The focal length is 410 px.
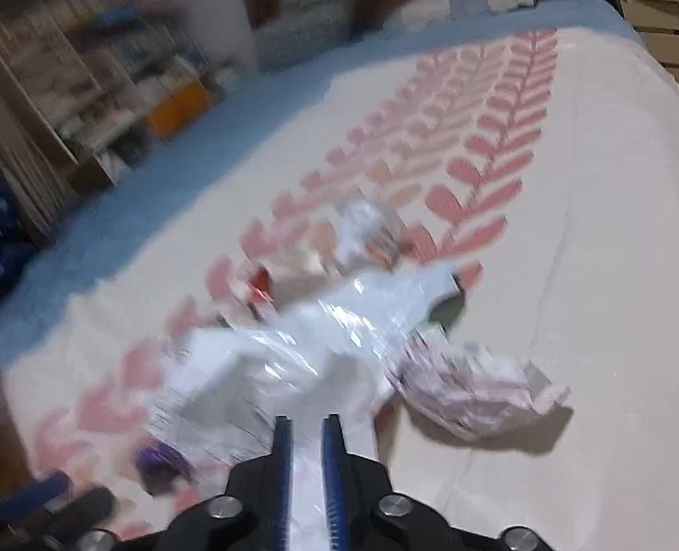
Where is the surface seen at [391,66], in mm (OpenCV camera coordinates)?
(142, -544, 971)

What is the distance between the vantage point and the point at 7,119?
1.595 metres

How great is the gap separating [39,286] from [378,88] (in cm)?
104.0

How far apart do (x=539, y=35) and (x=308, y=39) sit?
115.1cm

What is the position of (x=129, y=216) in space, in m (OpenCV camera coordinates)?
(-0.540, -0.167, 0.972)

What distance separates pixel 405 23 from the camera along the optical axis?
1.434 meters

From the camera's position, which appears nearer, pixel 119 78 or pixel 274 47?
pixel 274 47

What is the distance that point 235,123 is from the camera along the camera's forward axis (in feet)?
4.109

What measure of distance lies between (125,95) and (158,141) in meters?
0.456

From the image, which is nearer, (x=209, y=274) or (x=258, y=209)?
(x=209, y=274)

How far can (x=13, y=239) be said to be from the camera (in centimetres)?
139.8

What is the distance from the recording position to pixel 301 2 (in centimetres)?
164.7

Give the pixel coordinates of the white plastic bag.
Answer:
(301, 364)

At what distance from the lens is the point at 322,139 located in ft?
2.401

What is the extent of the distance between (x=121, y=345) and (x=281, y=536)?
0.451 meters

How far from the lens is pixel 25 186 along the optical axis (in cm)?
175.0

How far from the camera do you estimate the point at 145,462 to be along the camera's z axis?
0.727 ft

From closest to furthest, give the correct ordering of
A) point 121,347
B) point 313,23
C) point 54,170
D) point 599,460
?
point 599,460
point 121,347
point 313,23
point 54,170
